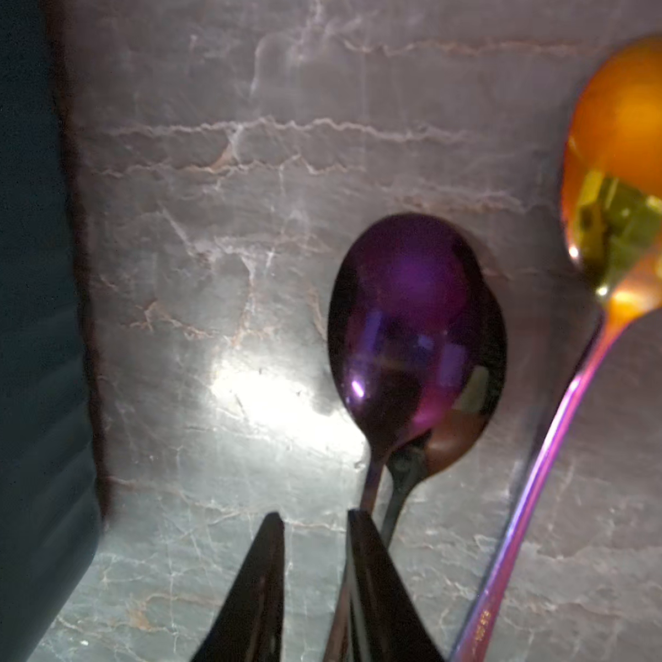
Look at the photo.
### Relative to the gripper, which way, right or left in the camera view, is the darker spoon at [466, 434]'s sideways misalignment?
Right

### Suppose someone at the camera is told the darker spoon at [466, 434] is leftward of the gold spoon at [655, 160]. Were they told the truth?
Yes

